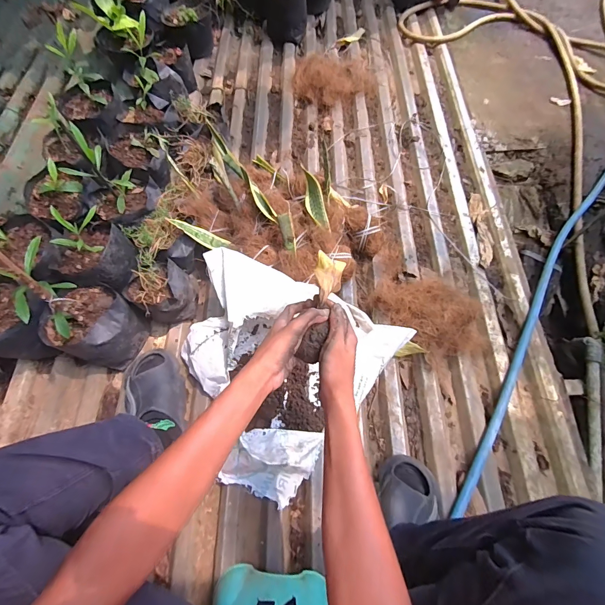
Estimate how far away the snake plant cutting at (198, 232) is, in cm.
79.4
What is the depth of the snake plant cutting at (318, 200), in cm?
79.9
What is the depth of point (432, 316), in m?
0.754
